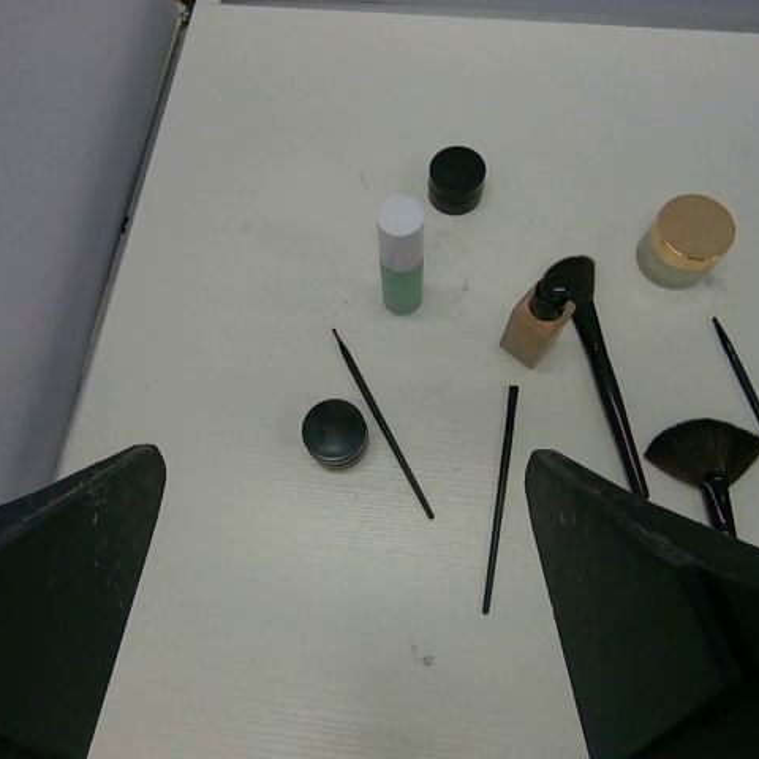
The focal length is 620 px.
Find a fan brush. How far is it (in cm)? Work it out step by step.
Location: (701, 454)
Edge pixels: (646, 452), (734, 480)
Apparent size = √((734 - 646)² + (480 - 452)²) = 92 px
Real size ≈ 6.1 cm
Distance = focal length · real size / apparent size = 620 · 6.1 / 92 = 41.1 cm
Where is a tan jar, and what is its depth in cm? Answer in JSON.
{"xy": [687, 241], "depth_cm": 43.9}
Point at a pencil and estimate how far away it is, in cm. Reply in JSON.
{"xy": [385, 426], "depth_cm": 45.6}
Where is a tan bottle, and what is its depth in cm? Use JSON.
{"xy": [539, 315], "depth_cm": 39.8}
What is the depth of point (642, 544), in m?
0.088
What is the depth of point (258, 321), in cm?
49.2
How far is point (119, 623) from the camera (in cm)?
12.6
